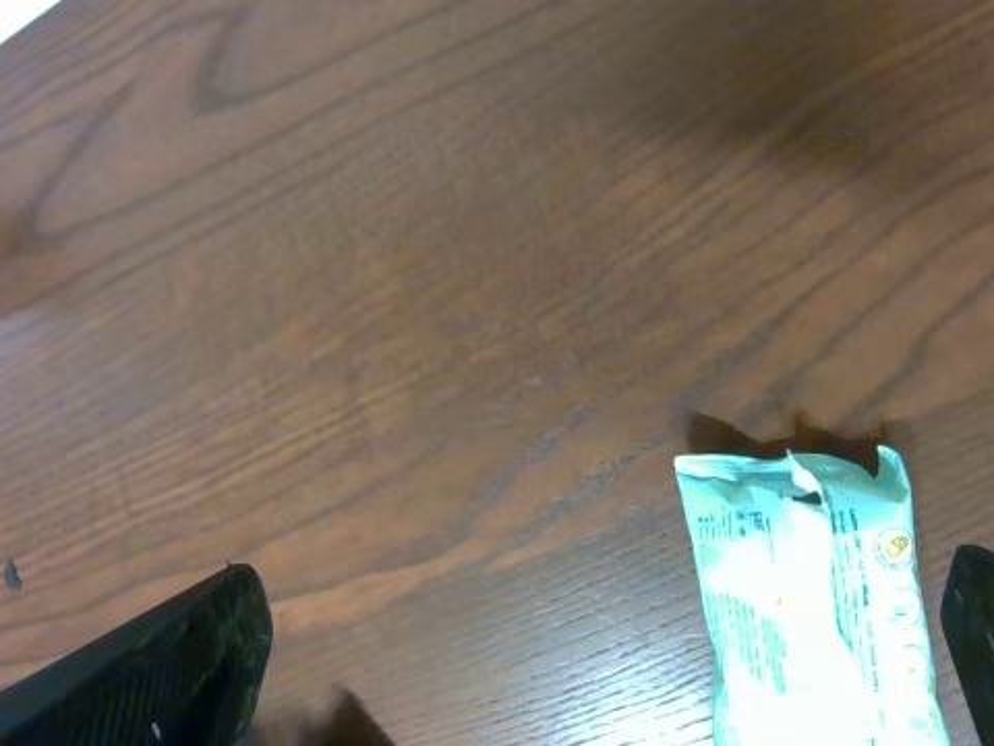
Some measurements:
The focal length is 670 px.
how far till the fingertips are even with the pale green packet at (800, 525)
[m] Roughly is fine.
Approx. 0.11 m.

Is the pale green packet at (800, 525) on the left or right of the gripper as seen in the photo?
Right.

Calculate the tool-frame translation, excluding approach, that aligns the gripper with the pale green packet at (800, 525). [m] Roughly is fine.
0.07 m to the right, 0.07 m down.

